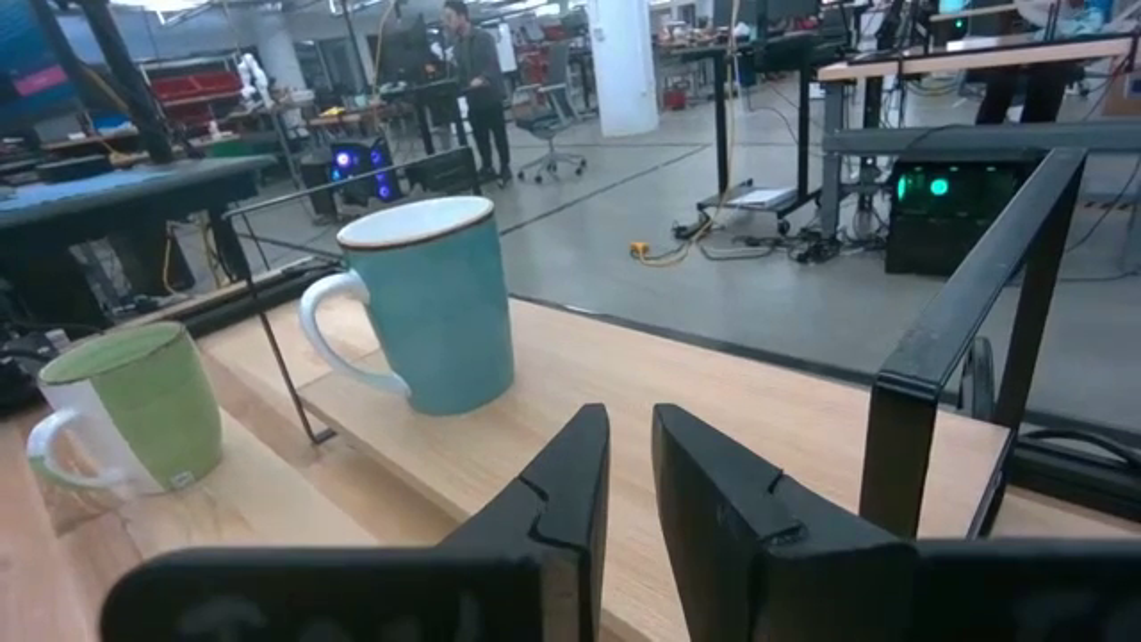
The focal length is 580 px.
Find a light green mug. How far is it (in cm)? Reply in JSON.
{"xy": [125, 386], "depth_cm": 36.2}
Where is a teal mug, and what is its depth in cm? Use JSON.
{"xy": [421, 277], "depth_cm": 33.7}
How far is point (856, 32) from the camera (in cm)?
284.8
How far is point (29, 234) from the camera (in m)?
0.809
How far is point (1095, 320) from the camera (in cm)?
191.4
